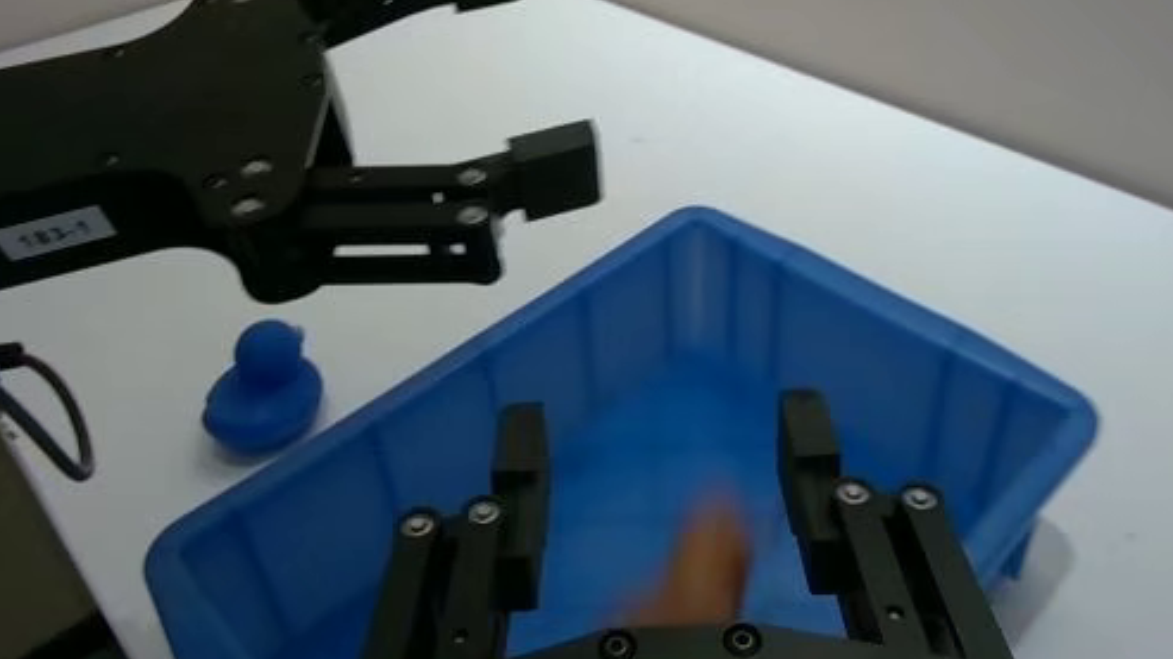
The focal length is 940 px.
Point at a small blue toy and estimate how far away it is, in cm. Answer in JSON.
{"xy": [265, 386], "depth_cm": 38.3}
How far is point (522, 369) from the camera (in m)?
0.344
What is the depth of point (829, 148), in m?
0.560
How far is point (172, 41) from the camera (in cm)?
21.3
